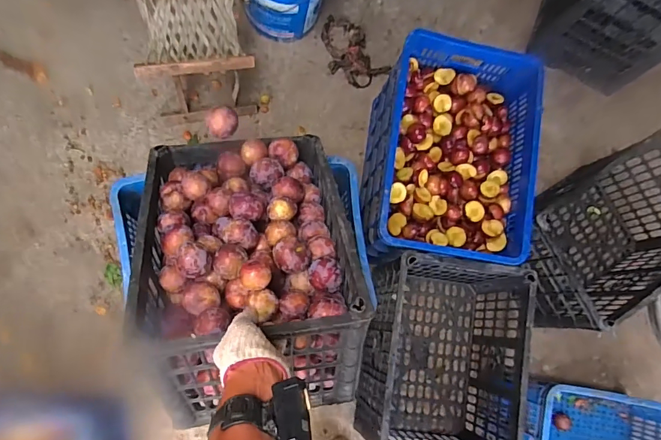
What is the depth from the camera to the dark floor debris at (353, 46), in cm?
131.5
